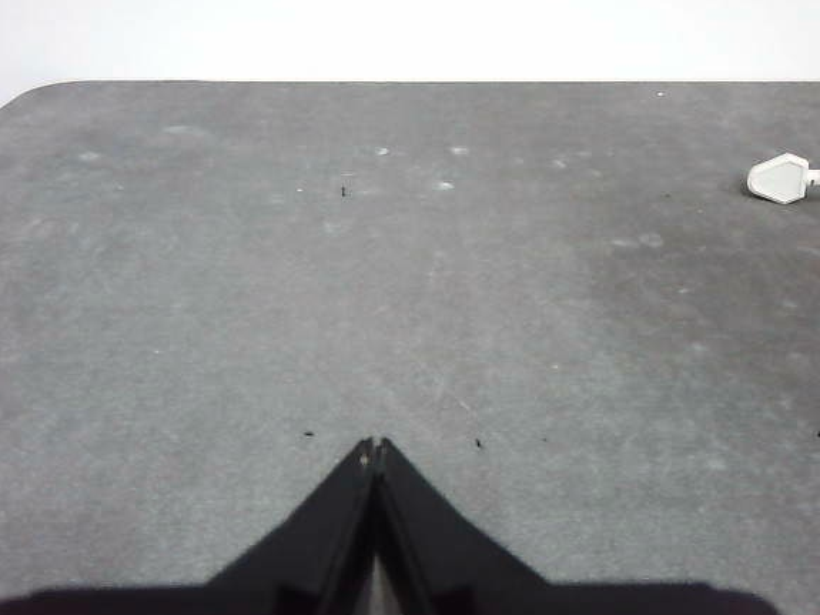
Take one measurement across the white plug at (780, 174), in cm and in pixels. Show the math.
Real size ≈ 3.5 cm
Edge pixels: (774, 157), (792, 203)
Size in the image = sqrt((792 - 774)^2 + (203 - 157)^2) = 49 px
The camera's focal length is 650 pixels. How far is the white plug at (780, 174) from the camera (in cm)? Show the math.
Depth = focal length * real size / size in the image = 650 * 3.5 / 49 = 46.4 cm
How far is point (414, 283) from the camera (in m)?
0.369
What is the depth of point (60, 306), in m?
0.352
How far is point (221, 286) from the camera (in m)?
0.369
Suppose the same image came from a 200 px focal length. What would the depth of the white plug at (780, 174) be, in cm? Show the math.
Depth = focal length * real size / size in the image = 200 * 3.5 / 49 = 14.3 cm
